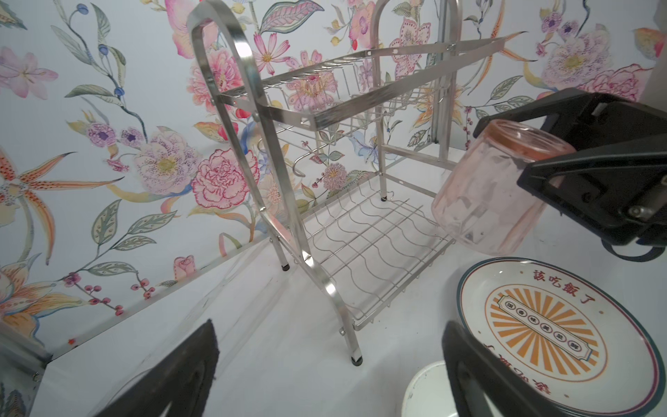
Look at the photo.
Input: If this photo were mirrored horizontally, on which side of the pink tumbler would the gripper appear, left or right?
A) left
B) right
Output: B
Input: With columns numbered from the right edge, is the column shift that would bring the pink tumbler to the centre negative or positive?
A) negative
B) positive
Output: B
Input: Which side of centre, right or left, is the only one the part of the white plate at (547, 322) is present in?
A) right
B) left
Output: A
